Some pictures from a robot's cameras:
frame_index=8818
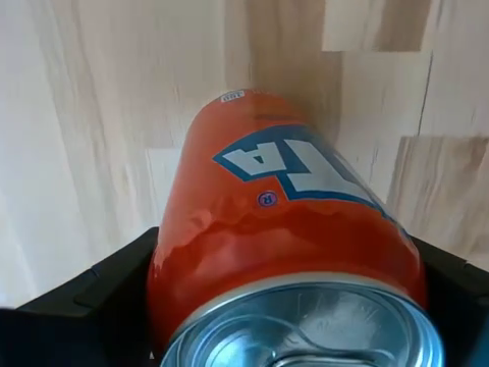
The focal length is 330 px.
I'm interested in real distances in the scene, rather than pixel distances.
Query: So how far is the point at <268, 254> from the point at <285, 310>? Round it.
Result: Approx. 1 cm
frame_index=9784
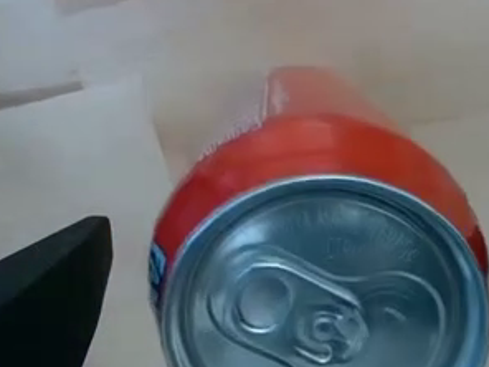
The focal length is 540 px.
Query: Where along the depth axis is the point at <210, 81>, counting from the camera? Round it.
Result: Approx. 20 cm
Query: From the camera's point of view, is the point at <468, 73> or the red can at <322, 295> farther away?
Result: The point at <468, 73>
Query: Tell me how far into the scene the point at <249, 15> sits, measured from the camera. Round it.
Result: Approx. 19 cm
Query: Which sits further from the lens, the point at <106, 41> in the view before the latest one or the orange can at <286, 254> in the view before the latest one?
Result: The point at <106, 41> in the view before the latest one
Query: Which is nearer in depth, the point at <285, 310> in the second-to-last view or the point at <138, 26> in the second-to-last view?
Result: The point at <285, 310> in the second-to-last view
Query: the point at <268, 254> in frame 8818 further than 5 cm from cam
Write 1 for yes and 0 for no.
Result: 1
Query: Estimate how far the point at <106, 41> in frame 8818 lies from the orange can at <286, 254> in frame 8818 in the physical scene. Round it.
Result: Approx. 14 cm
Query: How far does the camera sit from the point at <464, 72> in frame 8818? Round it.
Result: Approx. 15 cm
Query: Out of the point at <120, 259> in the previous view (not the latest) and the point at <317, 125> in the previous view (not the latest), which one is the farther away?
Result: The point at <317, 125> in the previous view (not the latest)
